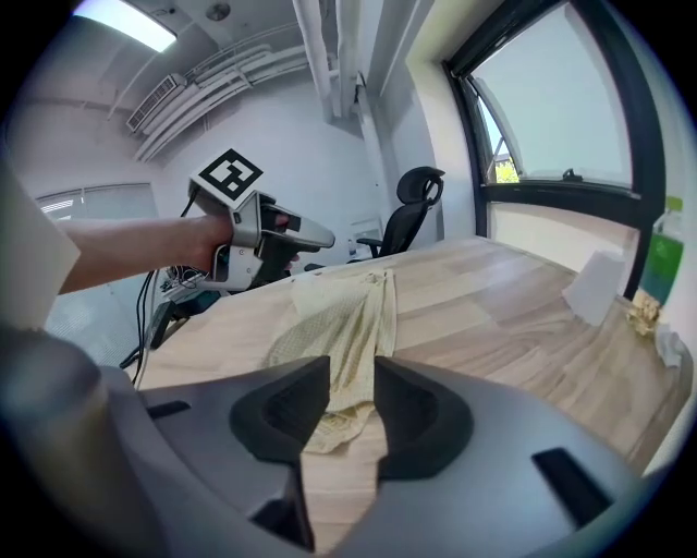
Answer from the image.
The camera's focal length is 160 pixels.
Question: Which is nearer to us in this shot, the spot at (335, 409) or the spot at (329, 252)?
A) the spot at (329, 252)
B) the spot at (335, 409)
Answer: B)

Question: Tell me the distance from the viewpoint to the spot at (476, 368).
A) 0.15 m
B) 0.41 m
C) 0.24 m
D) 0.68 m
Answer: A)

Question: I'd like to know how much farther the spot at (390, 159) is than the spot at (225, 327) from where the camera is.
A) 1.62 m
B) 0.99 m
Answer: B)

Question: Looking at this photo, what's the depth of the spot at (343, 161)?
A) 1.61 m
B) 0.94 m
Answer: A)

